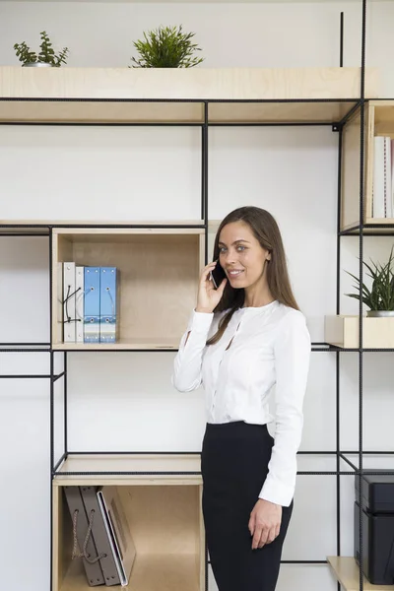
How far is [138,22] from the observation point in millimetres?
2482

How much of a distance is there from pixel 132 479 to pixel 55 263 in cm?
80

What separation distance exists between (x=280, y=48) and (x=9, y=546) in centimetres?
233

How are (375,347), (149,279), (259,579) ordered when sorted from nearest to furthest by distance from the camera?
(259,579) → (375,347) → (149,279)

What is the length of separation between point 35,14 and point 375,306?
1792 millimetres

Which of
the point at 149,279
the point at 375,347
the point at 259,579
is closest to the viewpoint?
the point at 259,579

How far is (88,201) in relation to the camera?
2.49 m

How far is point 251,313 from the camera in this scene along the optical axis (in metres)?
1.80

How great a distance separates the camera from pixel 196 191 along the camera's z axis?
8.18 ft

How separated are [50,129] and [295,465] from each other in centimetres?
167

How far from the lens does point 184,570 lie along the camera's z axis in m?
2.31

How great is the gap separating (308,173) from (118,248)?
2.76 ft

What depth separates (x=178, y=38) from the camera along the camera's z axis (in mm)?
2146

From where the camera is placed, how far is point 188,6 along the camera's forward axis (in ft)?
8.13

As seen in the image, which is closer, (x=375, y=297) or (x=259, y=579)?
(x=259, y=579)

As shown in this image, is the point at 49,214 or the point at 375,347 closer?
the point at 375,347

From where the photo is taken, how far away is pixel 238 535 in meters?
1.67

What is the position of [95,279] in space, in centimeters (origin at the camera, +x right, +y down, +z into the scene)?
(-37, -6, 218)

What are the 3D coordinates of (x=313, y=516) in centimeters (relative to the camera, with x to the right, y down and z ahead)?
(48, 92, 250)

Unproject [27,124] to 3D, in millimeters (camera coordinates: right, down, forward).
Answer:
(-696, -700, 2477)

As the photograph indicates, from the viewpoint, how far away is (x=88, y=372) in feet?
8.19

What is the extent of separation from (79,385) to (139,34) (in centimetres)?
146

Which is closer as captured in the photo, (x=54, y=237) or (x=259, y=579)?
(x=259, y=579)
